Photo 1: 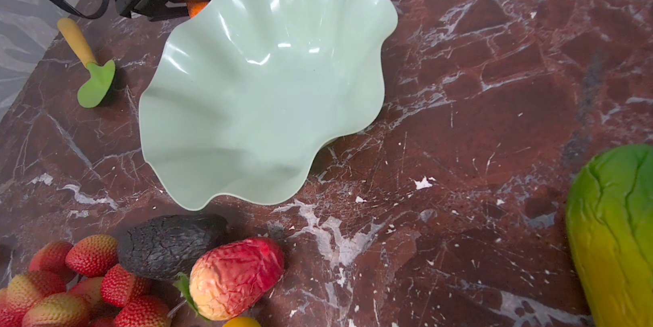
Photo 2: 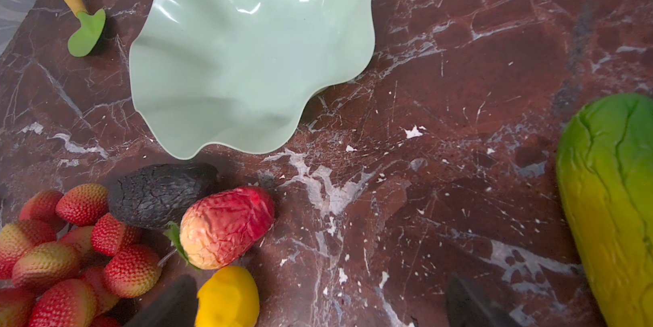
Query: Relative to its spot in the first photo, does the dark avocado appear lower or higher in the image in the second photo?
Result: higher
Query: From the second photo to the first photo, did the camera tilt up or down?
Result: up
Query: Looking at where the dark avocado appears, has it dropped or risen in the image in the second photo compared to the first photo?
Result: risen
